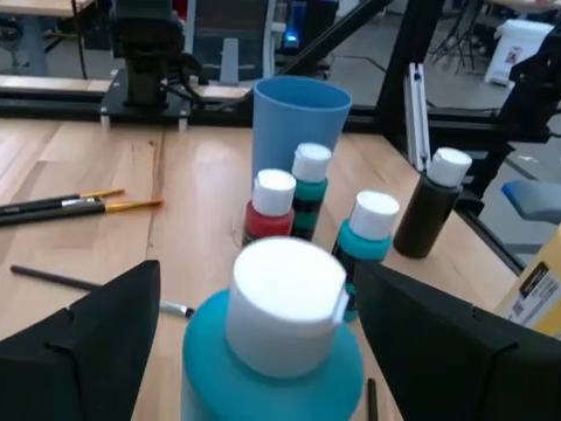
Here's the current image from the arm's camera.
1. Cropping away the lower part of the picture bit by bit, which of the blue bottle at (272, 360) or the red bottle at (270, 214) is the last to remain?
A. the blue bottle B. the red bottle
B
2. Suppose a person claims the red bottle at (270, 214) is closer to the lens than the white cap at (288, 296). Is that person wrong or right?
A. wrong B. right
A
